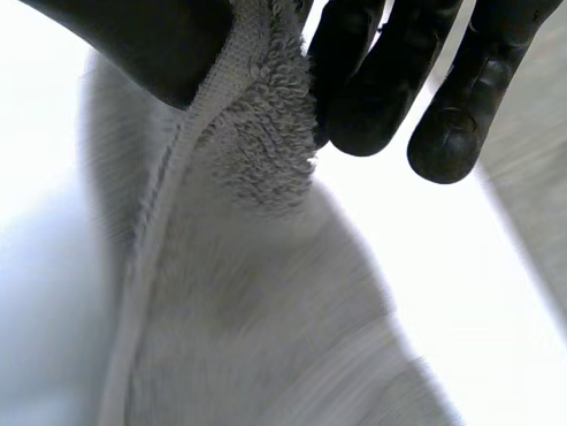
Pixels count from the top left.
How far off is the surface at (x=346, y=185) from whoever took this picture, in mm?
I'd say 393mm.
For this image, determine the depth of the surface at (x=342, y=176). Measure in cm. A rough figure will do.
40cm from the camera.
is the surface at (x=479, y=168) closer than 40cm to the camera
nope
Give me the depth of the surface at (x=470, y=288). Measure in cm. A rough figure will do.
Depth: 46cm.
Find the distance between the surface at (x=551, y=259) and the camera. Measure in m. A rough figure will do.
I'd say 0.57m.
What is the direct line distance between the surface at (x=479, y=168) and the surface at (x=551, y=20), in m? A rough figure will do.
0.21m or so.
